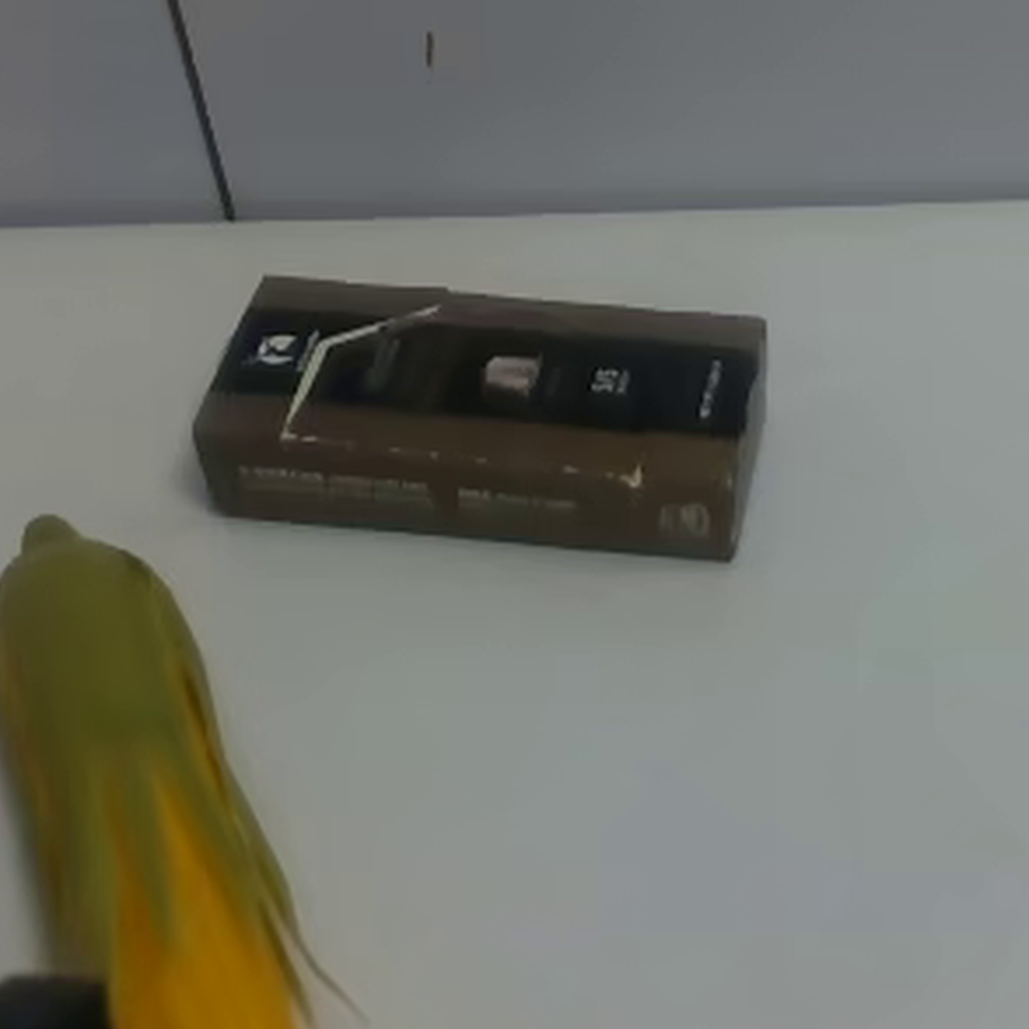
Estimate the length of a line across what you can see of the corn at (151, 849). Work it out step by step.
Real size ≈ 4.9 cm
Opposite edges: (44, 893), (248, 811)
Size in the image = √((248 − 44)² + (893 − 811)²) = 220 px
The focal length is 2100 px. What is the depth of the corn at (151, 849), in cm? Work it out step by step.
Depth = focal length × real size / size in the image = 2100 × 4.9 / 220 = 46.8 cm
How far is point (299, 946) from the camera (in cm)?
49.6
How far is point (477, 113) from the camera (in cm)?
67.3
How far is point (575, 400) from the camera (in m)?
0.58
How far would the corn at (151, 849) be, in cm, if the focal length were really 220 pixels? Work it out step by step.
Depth = focal length × real size / size in the image = 220 × 4.9 / 220 = 4.9 cm
